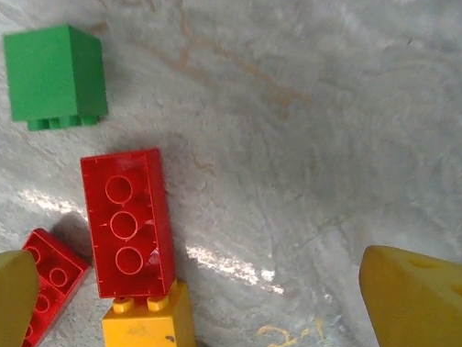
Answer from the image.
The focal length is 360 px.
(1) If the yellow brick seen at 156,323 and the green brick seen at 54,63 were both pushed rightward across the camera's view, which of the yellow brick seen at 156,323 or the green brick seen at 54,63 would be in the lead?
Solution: the yellow brick
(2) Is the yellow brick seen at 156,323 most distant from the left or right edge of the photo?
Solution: right
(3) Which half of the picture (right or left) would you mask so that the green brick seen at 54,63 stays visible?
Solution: right
